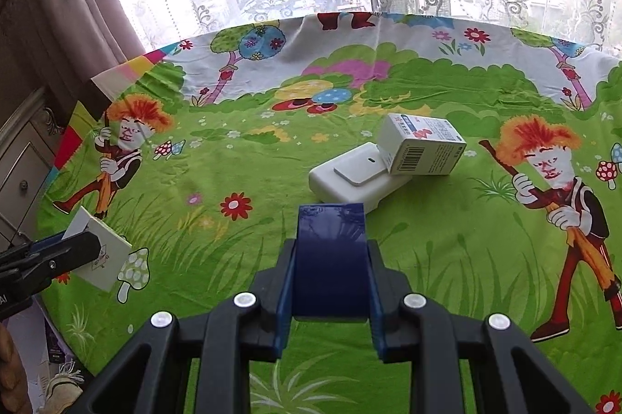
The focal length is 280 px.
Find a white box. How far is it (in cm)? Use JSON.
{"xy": [415, 145], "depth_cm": 22.3}
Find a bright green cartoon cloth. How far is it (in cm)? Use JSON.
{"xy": [560, 224], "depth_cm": 19.4}
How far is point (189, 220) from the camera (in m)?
0.271
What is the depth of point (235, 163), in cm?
32.4
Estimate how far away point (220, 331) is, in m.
0.061
